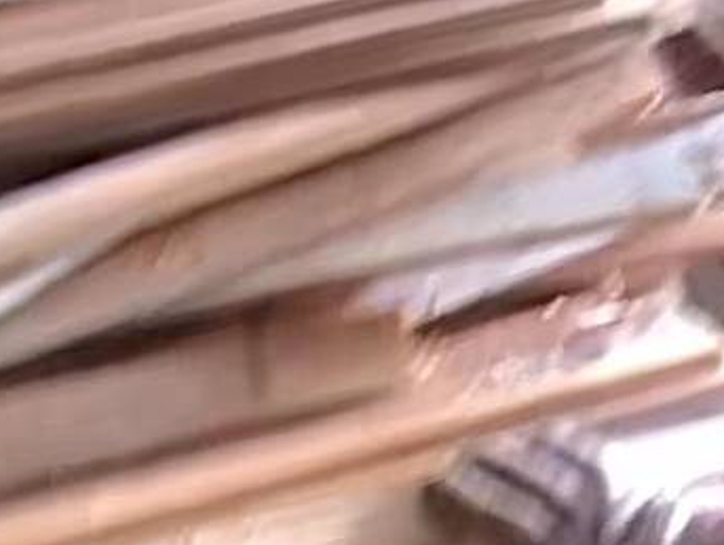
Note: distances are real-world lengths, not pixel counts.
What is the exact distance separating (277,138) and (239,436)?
0.155m

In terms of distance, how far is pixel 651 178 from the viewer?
0.780 meters

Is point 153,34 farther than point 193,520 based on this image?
Yes

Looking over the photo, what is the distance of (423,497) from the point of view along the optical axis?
0.674 m

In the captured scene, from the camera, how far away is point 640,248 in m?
0.799

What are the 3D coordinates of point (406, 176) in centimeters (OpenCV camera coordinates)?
(2.3, -5.1, 73.2)

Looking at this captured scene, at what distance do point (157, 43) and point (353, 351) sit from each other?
0.648ft

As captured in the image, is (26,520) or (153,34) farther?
(153,34)

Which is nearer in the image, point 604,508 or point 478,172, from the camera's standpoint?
point 604,508

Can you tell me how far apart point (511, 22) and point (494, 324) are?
0.167 meters

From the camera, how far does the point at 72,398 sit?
2.266ft

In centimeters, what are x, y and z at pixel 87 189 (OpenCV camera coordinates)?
(-13.8, -4.2, 68.0)

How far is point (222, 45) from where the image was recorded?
726 millimetres

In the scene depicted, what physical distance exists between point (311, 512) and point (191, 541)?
0.061 metres

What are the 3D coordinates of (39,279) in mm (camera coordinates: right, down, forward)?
(-158, 4, 658)

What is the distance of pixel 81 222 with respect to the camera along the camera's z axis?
2.195 feet

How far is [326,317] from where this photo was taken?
0.729 meters

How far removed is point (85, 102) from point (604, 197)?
0.287 m

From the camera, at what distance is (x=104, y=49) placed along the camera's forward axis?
73.3 cm

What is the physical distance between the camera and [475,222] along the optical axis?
74.4 centimetres

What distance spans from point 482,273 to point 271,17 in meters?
0.181
